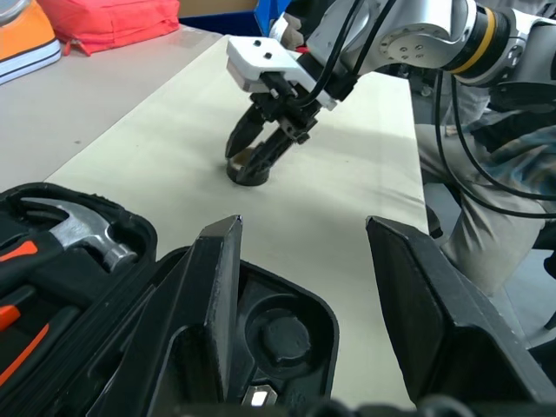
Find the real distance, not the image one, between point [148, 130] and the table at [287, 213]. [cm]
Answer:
20.1
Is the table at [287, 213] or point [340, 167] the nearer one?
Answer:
table at [287, 213]
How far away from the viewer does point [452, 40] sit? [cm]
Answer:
25.7
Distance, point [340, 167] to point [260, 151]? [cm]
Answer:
12.3
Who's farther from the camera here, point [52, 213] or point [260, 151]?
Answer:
point [260, 151]
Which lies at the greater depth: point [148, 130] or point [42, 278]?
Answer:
point [148, 130]
